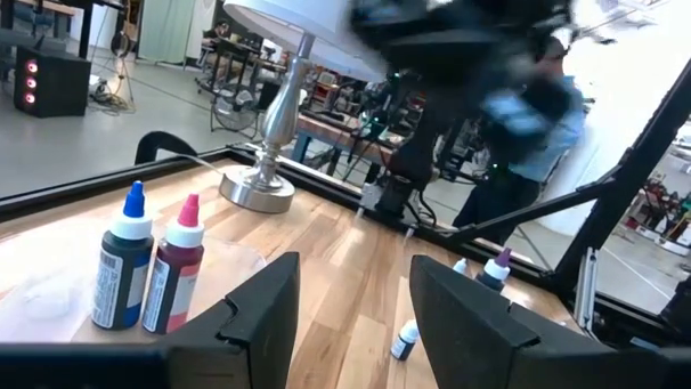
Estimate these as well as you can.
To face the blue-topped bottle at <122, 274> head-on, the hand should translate 16 cm to the left and 8 cm down.
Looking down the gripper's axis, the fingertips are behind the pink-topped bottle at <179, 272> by 15 cm.
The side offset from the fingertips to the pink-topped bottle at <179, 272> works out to 12 cm to the left.
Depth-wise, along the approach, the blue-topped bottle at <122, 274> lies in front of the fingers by 14 cm.
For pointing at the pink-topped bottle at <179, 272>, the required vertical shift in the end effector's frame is down.
